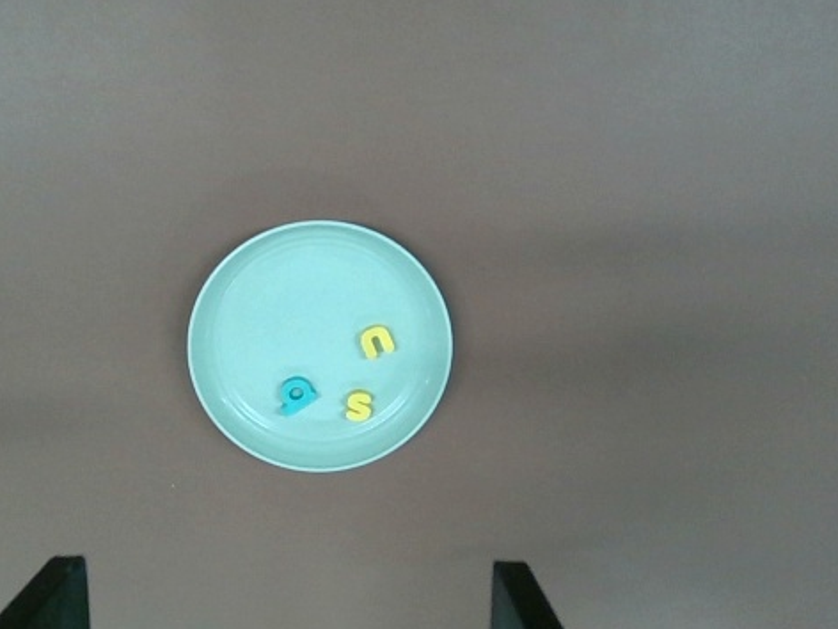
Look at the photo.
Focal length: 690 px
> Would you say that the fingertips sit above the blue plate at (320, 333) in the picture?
No.
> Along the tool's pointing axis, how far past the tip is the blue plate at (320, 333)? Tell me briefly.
373 millimeters or so.
